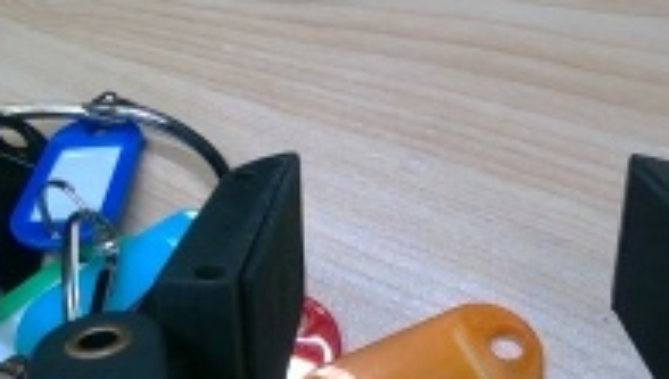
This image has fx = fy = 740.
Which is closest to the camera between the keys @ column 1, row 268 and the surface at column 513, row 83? That's the keys @ column 1, row 268.
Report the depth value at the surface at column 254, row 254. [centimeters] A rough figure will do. It's roughly 8 centimeters from the lens.
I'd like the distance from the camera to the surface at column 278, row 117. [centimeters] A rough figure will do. Somewhere near 18 centimeters.
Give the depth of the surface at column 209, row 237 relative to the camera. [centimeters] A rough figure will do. Maybe 8 centimeters.
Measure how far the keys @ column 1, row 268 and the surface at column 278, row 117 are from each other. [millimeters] approx 69 millimeters
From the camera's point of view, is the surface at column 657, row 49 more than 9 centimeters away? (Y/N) Y.
